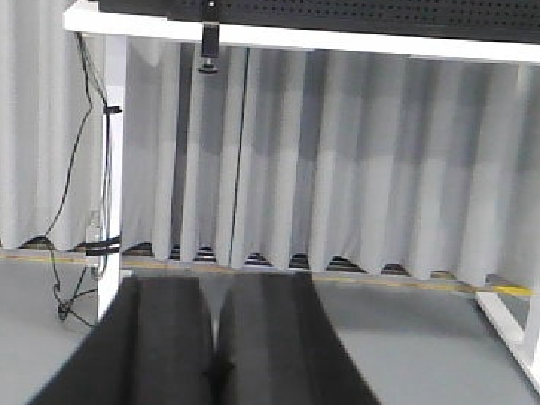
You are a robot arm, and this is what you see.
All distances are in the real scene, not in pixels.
Q: Between the point at (37, 20) and the point at (476, 338), what's the distance?
A: It's about 1.46 m.
Q: How far is the point at (258, 160) from where the picture was taken?
A: The depth is 2.10 m.
Q: Camera-to-point at (223, 90) range?
A: The camera is 2.01 m from the point at (223, 90).
Q: Give the 3D distance separating the point at (429, 125) and the point at (223, 90).
A: That's roughly 0.59 m.
